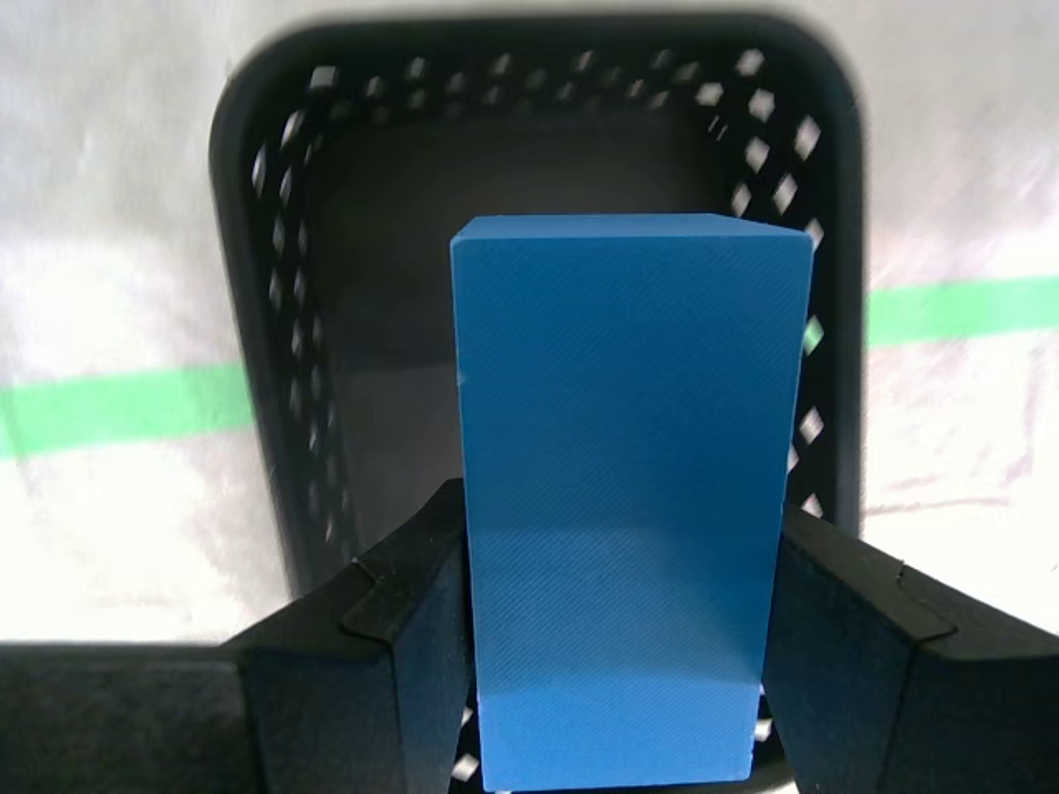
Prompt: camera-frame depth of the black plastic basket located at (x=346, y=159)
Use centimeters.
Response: 17.4

